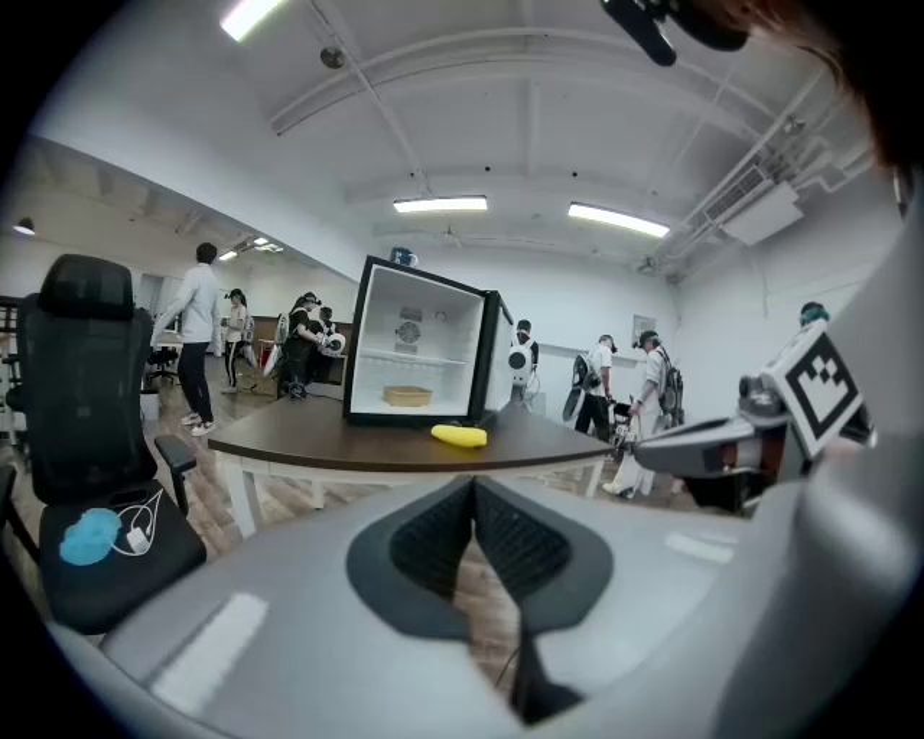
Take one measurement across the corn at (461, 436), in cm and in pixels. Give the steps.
Actual size ≈ 16.3 cm
Edges: (431, 433), (487, 440)
Size in the image = √((487 - 431)² + (440 - 433)²) = 56 px
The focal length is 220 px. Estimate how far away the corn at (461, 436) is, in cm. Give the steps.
Distance = focal length × actual size / size in the image = 220 × 16.3 / 56 = 64.0 cm
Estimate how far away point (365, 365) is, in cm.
78.7
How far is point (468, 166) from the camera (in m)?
2.292
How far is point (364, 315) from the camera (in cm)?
57.5
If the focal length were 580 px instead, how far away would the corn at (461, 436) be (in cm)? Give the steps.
Distance = focal length × actual size / size in the image = 580 × 16.3 / 56 = 168.8 cm
